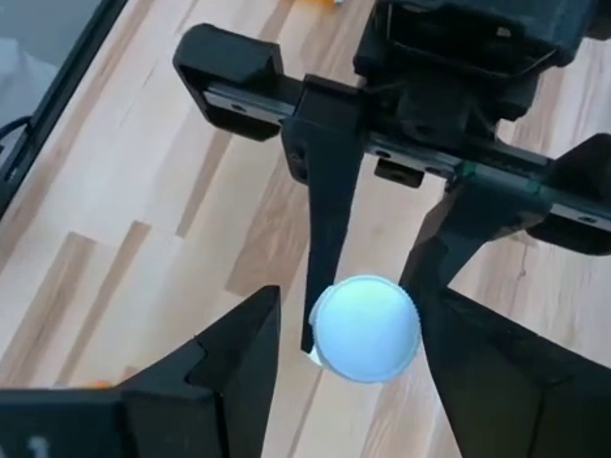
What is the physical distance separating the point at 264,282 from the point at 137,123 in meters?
0.172

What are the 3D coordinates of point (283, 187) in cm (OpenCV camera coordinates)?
(-1.7, -3.4, 34.3)

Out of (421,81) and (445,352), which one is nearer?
(445,352)

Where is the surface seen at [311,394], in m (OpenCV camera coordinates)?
(0.004, 0.119, 0.303)

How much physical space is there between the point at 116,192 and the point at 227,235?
0.318ft

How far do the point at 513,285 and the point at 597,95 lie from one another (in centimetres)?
19.3

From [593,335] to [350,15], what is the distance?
13.25 inches

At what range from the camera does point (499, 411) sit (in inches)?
2.69

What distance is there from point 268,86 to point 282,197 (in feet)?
0.596

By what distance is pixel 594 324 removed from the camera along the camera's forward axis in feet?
1.037

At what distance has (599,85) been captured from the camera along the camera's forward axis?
1.212 ft

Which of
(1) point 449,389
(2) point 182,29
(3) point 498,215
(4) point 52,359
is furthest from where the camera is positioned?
(2) point 182,29

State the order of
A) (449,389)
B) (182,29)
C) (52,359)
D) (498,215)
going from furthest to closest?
(182,29) → (52,359) → (498,215) → (449,389)

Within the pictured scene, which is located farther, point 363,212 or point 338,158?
point 363,212

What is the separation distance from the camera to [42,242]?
1.080ft

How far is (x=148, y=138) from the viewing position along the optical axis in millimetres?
352

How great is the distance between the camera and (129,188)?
341 mm

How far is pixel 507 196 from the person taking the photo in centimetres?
13.8

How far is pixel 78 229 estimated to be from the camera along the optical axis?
33.2 centimetres

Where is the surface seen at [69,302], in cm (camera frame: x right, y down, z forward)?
(-17.6, 5.5, 31.8)

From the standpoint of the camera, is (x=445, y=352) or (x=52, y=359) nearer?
(x=445, y=352)

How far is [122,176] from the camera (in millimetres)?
344
